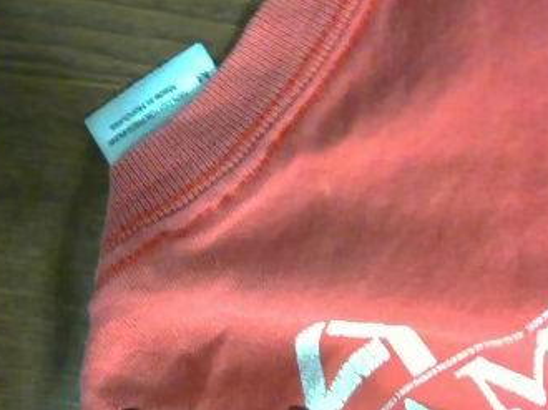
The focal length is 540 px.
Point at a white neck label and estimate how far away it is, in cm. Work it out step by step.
Position in the image: (151, 103)
Opposite edges: (96, 143), (209, 55)
Size in pixels = √((209 - 96)² + (143 - 55)²) = 143 px
Actual size ≈ 3.4 cm
Distance = focal length × actual size / size in pixels = 540 × 3.4 / 143 = 12.8 cm
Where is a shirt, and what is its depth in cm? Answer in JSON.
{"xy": [484, 161], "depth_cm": 12.5}
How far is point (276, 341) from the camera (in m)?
0.131
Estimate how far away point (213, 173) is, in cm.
12.6
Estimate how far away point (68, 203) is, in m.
0.134
